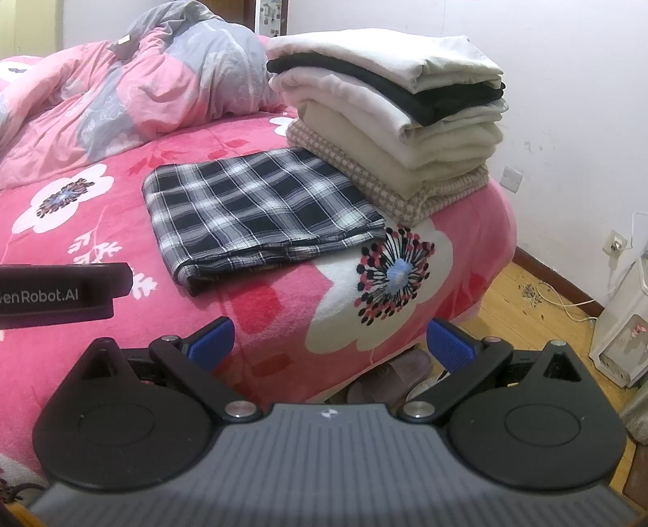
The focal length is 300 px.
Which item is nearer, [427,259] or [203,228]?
[203,228]

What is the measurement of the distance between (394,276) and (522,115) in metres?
0.999

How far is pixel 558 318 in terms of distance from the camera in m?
0.894

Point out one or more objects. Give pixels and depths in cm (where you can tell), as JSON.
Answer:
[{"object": "pink floral bed", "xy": [276, 316], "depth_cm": 26.9}, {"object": "white appliance", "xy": [624, 341]}, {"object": "wall socket", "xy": [616, 245]}, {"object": "folded black-and-white plaid garment", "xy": [259, 211], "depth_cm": 31.7}]

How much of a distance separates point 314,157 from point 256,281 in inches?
8.45

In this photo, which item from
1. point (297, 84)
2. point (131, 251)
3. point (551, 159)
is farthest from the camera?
point (551, 159)

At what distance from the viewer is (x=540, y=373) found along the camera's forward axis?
6.1cm

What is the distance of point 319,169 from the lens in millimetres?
381

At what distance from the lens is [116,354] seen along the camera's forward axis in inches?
2.68

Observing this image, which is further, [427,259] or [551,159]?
[551,159]

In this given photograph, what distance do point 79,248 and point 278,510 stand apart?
41.1 centimetres

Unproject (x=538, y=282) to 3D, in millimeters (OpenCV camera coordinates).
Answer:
(866, 119, 1043)

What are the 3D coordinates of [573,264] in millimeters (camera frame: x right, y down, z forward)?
(956, 42, 912)

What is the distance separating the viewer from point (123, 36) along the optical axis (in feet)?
1.837

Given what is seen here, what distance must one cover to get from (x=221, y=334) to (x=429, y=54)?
29.0 centimetres

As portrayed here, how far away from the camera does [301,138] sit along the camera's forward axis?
46.6cm

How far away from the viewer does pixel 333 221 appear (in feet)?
1.069

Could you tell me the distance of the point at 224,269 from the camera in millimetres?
249
